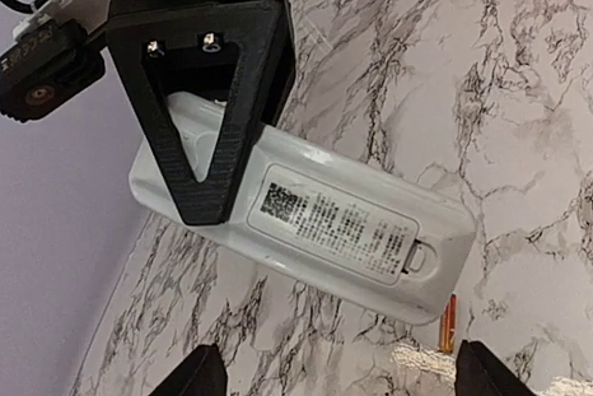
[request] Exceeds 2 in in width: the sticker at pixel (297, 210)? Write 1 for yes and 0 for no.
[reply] 0
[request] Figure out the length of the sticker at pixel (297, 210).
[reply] It measures roughly 2.2 in.
